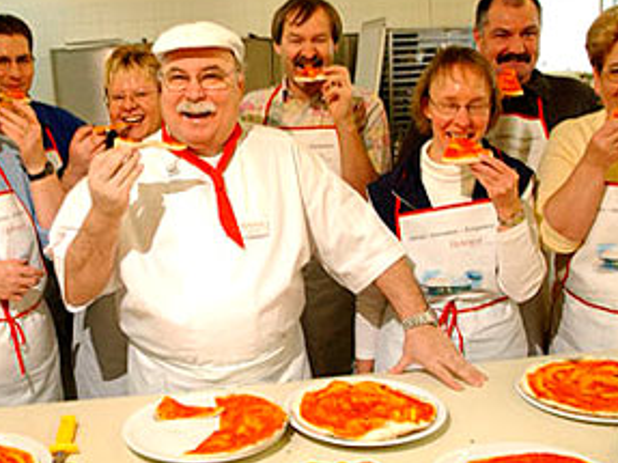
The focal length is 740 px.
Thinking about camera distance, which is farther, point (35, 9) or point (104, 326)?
point (35, 9)

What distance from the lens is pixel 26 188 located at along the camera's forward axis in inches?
88.4

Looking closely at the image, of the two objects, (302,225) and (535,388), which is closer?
(535,388)

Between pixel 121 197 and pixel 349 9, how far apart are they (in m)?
6.10

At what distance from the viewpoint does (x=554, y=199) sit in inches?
96.0

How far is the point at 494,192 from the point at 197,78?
3.00 feet

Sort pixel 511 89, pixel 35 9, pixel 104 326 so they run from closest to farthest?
pixel 104 326
pixel 511 89
pixel 35 9

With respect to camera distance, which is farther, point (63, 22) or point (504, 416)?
point (63, 22)

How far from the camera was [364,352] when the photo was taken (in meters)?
2.58

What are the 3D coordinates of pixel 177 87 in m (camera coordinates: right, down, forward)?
(-0.38, -0.41, 2.11)

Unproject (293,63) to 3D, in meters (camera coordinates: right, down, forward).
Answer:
(-0.07, -0.70, 3.14)

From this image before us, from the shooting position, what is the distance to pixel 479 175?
225cm

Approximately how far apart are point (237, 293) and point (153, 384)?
371 mm

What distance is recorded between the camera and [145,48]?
9.79 feet

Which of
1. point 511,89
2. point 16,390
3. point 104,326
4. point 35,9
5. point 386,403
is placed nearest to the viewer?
point 386,403

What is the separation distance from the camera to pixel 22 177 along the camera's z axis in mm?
2246

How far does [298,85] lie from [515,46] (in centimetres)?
86

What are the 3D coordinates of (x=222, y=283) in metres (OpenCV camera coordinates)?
(-0.24, 0.14, 2.06)

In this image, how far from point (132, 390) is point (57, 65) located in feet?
16.8

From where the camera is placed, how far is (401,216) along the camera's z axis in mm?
2473

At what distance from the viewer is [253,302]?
2066 mm

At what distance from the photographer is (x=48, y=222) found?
86.9 inches

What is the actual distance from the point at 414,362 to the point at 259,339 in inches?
16.9
